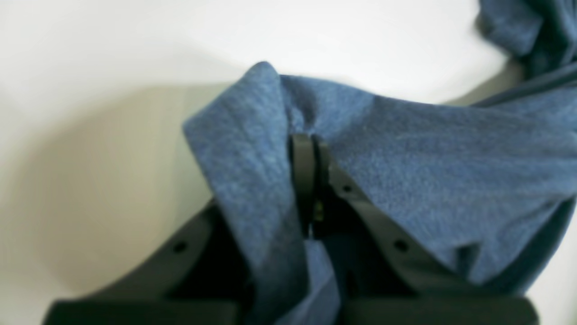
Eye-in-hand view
Estimate the distance from the camera to the spot at pixel (493, 241). No need to be exact. Tell me briefly. Depth: 16 cm.
Of the spot at pixel (397, 39) and the spot at pixel (127, 52), is the latter farther from the camera? No.
More than 5.4 cm between the camera and the spot at pixel (137, 107)? Yes.
